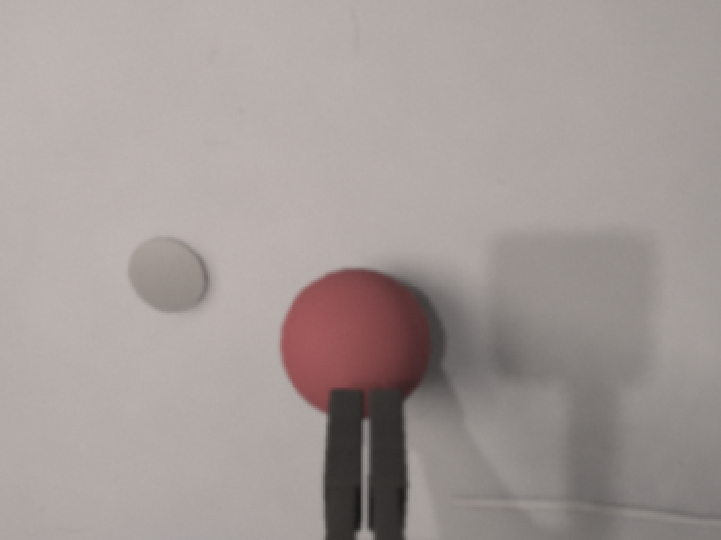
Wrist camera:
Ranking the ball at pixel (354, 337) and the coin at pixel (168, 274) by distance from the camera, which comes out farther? The coin.
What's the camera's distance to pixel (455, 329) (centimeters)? Around 18.0 cm.
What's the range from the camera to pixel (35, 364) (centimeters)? Around 20.0 cm.
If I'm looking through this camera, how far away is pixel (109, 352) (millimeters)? Around 195 mm.
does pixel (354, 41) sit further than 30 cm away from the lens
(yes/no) No.
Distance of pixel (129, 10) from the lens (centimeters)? Around 16.2 cm.
